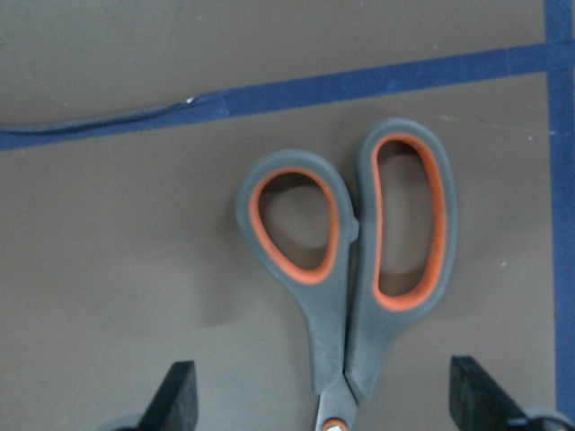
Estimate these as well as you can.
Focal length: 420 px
[INFO] range to the handle at (380, 316) from gripper tips: 0.030 meters.
